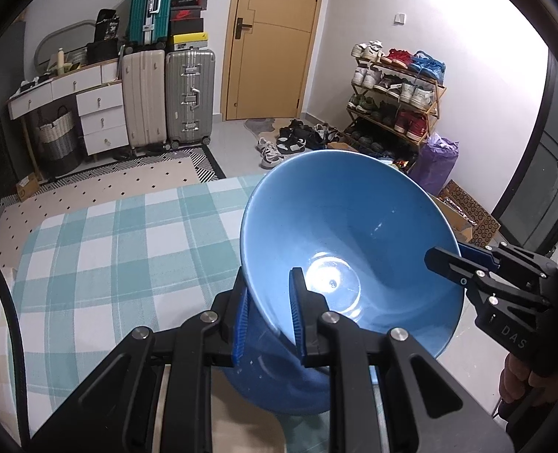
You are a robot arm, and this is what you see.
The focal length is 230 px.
[request] Locate the shoe rack and estimate the distance from the camera (meters).
[reply] column 395, row 94, 1.40 meters
[request] Work out how far the green-and-white checked cloth at column 111, row 260 is from the camera's viewpoint. In meters, please. No need to be exact.
[reply] 0.39 meters
[request] Point to a large blue bowl, then give the depth in meters.
[reply] column 350, row 223, 0.21 meters
